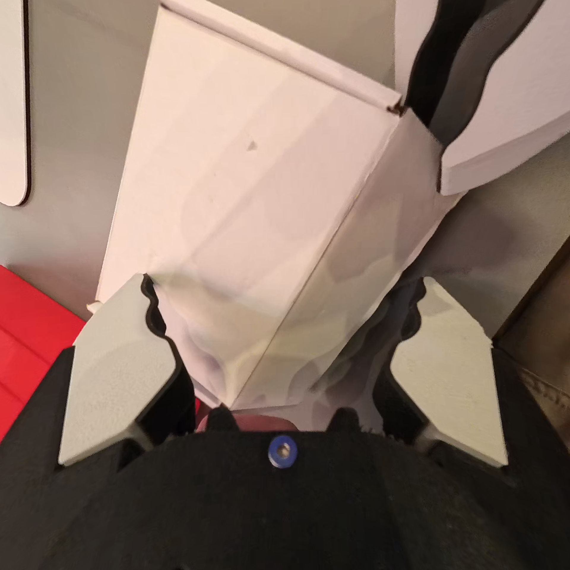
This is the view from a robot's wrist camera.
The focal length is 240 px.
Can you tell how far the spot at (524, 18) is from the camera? 9.8 cm
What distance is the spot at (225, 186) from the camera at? 9.7 cm
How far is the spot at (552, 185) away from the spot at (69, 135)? 30.9 cm
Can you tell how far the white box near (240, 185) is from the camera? 9.4 cm
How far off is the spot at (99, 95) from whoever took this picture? 17.2 cm
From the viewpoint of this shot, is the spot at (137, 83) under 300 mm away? Yep
